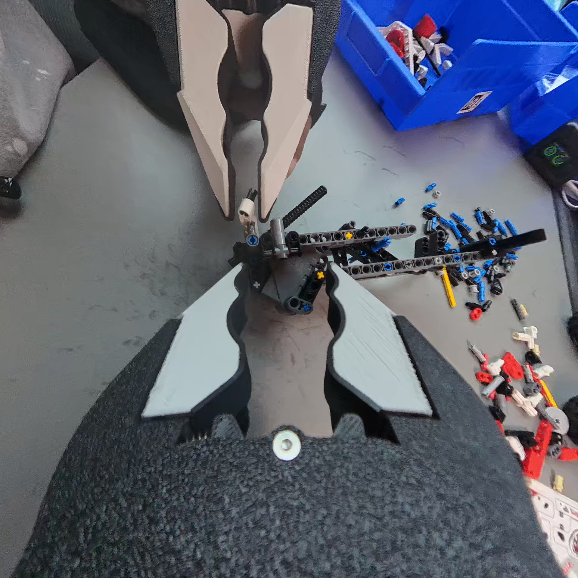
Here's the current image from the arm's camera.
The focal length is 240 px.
more remote of point [518, 100] and point [562, 299]: point [518, 100]
Euclidean distance point [562, 299] to point [187, 150] (inches): 18
point [187, 150] camera depth (inches): 9
lens-to-point [160, 382] distance (inches): 3
how much farther point [204, 27] is than point [150, 411] (inches): 2
